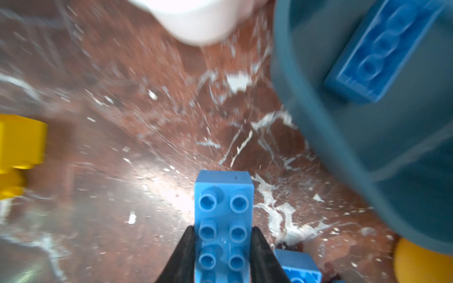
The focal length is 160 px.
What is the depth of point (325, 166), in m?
0.136
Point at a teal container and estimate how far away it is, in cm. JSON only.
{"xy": [383, 144], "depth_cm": 13.0}
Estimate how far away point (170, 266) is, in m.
0.064
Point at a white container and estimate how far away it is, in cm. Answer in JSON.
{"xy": [200, 22], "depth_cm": 9.6}
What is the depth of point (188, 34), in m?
0.114
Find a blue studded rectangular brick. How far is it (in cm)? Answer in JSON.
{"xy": [224, 189], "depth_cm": 8.3}
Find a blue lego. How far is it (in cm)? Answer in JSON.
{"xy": [298, 264], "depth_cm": 12.8}
